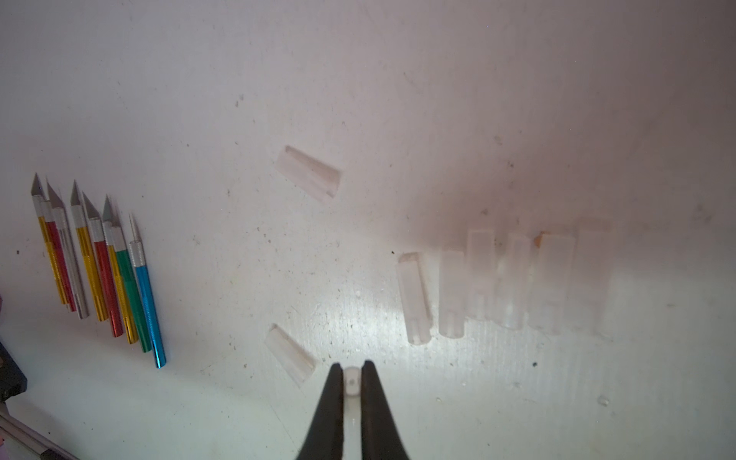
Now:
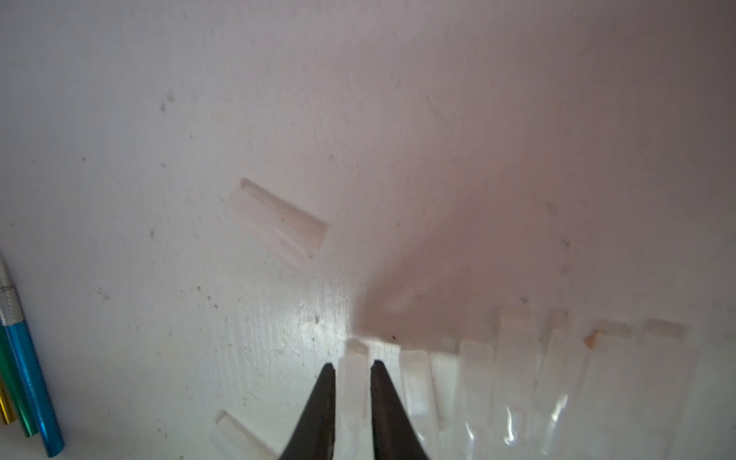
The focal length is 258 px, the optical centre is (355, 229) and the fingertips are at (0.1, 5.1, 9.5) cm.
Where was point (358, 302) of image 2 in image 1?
[366, 227]
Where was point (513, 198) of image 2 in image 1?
[469, 136]
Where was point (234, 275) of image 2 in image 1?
[281, 216]
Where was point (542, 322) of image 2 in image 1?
[499, 228]
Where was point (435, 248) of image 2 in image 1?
[417, 180]
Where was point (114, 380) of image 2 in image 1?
[201, 305]
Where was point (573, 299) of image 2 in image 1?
[521, 208]
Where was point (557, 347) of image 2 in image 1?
[513, 247]
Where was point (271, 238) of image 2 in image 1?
[305, 186]
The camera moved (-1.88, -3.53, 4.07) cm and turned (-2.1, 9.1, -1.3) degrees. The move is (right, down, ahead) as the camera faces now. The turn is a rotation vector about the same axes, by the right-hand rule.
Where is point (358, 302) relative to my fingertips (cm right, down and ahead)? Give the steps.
Match in image 1: (366, 227)
Lens distortion: small
With the camera's turn undone = (366, 227) rotated by (2.1, -9.1, 1.3) degrees = (325, 217)
Disparity in y = 217 − 302 = -85 px
Pixels from centre = 217 − 229 = -12 px
Depth = (focal length × move down − pixels from centre × move ahead) ÷ disparity = (258 × (-3.53) − (-12) × 4.07) ÷ (-85) = (-910.74 − (-48.84)) ÷ (-85) = -861.9 ÷ (-85) = 10.1 cm
Right of the camera ≈ 0.1 cm
Down from the camera ≈ 2.7 cm
From the fingertips = (right, down, depth) − fingertips = (0.1, 2.7, 10.1) − (0.1, 5.1, 9.5) = (0.0, -2.4, 0.6) cm
Is that point where the fingertips would close? no
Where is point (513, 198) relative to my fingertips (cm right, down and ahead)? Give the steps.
Match in image 1: (469, 136)
Lens distortion: small
With the camera's turn undone = (469, 136) rotated by (2.1, -9.1, 1.3) degrees = (426, 133)
Disparity in x = 426 − 513 = -87 px
Pixels from centre = 426 − 355 = 71 px
Depth = (focal length × move right − pixels from centre × move ahead) ÷ disparity = (258 × (-1.88) − 71 × 4.07) ÷ (-87) = (-485.04 − 288.97) ÷ (-87) = -774.01 ÷ (-87) = 8.9 cm
Right of the camera = (x − centre x) × depth ÷ focal length = (513 − 355) × 8.9 ÷ 258 = 5.5 cm
Down from the camera = (y − centre y) × depth ÷ focal length = (198 − 229) × 8.9 ÷ 258 = -1.1 cm
From the fingertips = (right, down, depth) − fingertips = (5.5, -1.1, 8.9) − (0.1, 5.1, 9.5) = (5.4, -6.2, -0.6) cm
Is that point where the fingertips would close? no
